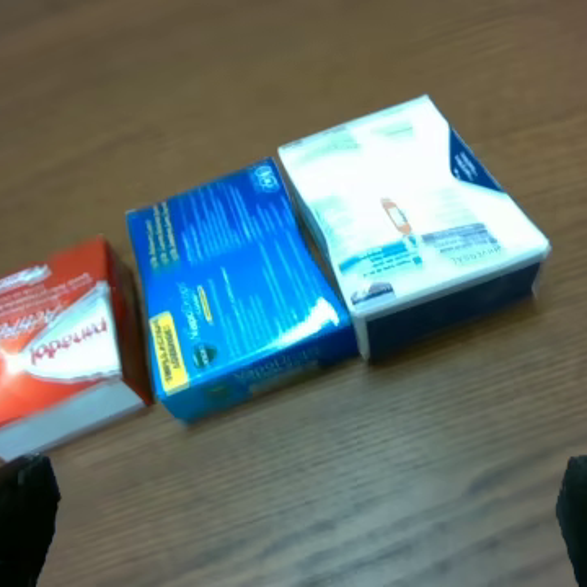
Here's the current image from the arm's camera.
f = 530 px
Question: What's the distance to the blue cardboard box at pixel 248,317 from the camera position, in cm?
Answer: The estimated depth of the blue cardboard box at pixel 248,317 from the camera is 21.8 cm.

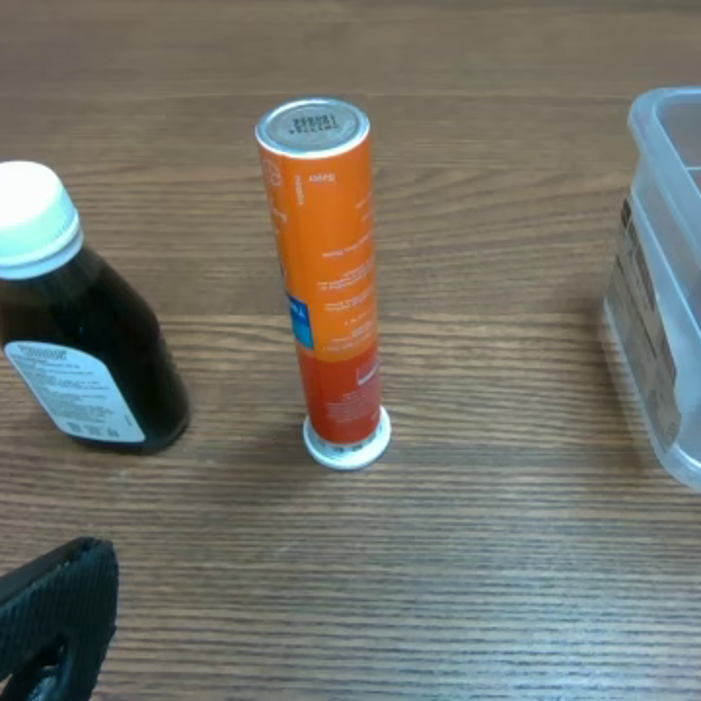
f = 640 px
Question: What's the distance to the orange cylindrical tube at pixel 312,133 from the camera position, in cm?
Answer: The estimated depth of the orange cylindrical tube at pixel 312,133 from the camera is 14.9 cm.

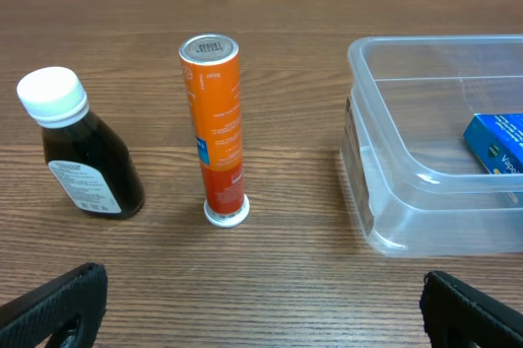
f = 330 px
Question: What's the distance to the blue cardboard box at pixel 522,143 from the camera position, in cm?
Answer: The estimated depth of the blue cardboard box at pixel 522,143 from the camera is 25.2 cm.

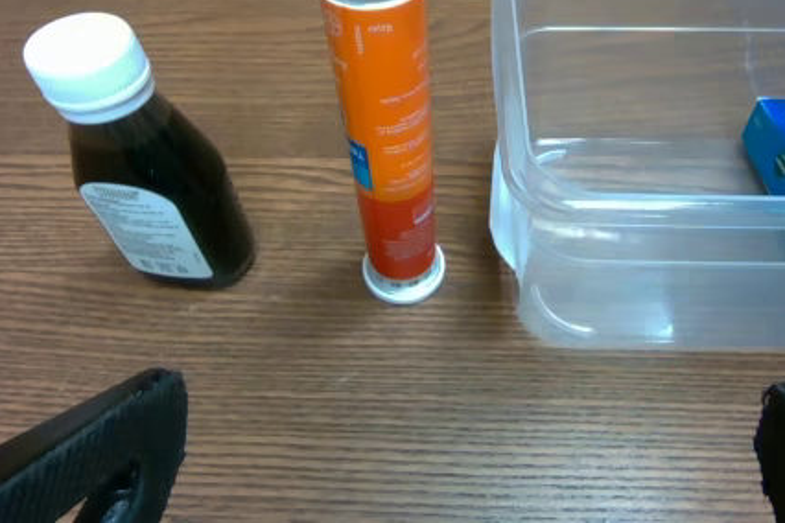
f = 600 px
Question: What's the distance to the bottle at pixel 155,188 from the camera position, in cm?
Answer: The estimated depth of the bottle at pixel 155,188 from the camera is 20.0 cm.

